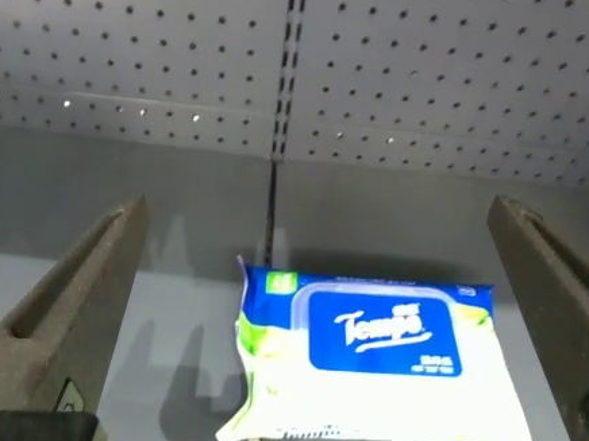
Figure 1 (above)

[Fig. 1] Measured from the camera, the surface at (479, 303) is 32.3 cm away.
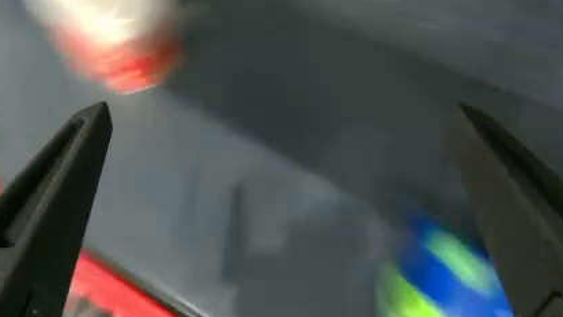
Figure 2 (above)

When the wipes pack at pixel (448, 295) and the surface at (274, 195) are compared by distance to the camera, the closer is the wipes pack at pixel (448, 295).
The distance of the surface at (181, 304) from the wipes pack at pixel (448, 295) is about 17.0 cm.
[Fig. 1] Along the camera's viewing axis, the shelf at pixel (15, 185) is 39.7 cm out.
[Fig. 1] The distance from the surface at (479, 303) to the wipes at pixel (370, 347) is 9.7 cm.
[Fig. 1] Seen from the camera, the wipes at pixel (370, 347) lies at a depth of 28.0 cm.
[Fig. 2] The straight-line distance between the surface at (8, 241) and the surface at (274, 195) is 27.4 cm.
